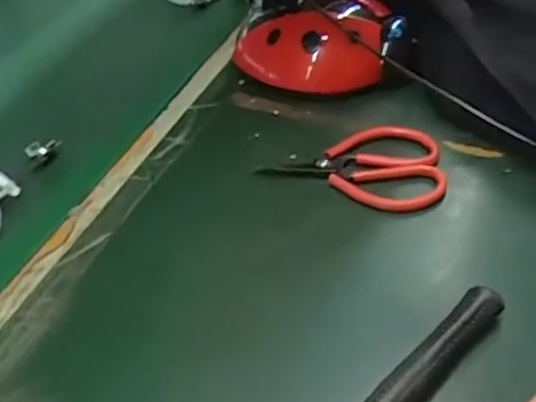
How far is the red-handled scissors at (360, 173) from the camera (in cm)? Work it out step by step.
Opposite edges: (255, 171), (443, 173)
Physical size across the line of sight ≈ 15.5 cm
Size in the image = √((443 - 255)² + (173 - 171)²) = 188 px
Focal length ≈ 620 px
Distance = focal length × physical size / size in the image = 620 × 15.5 / 188 = 51.1 cm
